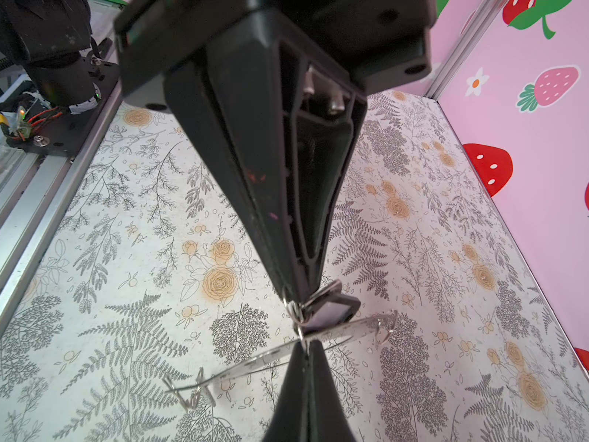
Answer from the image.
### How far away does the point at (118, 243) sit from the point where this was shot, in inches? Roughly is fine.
Approximately 12 in.

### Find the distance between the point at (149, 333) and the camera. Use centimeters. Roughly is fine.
Somewhere near 26 cm.

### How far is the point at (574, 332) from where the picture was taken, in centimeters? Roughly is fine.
It's roughly 38 cm from the lens.

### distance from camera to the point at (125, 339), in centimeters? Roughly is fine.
The depth is 26 cm.

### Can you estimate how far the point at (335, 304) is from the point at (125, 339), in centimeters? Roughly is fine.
~25 cm

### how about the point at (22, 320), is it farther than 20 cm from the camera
Yep.

